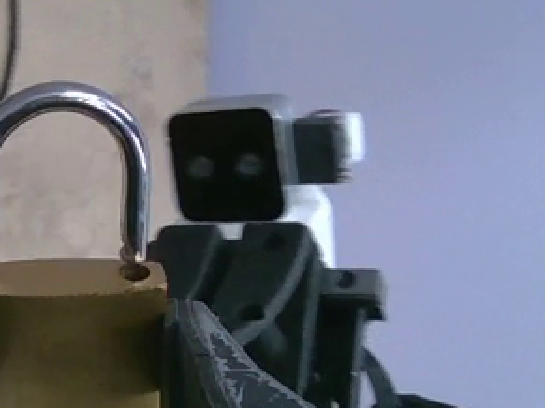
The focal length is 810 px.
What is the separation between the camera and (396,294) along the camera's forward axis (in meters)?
0.767

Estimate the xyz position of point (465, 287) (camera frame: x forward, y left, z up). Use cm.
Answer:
(75.0, -16.2, -7.2)

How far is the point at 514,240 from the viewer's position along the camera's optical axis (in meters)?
0.743

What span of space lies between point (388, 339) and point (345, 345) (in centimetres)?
51.6

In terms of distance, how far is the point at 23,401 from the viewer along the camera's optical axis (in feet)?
0.426

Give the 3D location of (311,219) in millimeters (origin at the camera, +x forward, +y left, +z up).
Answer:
(283, -12, -5)

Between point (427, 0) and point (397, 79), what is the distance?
7.9 centimetres

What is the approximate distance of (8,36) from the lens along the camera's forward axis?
0.508 meters

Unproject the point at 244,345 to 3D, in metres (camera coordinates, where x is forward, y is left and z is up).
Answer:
(0.213, 0.008, -0.037)

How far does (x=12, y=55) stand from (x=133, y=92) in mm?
171

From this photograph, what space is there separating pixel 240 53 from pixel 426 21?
0.185 metres

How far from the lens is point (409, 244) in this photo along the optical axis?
770mm

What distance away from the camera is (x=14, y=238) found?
20.07 inches

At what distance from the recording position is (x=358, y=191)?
792 millimetres

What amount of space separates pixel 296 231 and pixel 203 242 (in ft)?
0.094

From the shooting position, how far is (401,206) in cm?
77.7

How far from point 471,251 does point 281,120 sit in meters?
0.508

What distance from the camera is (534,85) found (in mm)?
756
